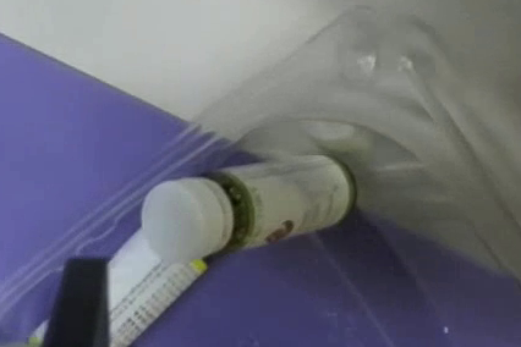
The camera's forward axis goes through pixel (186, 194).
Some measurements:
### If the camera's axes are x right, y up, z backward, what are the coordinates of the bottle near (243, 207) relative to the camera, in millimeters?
(16, -3, -240)

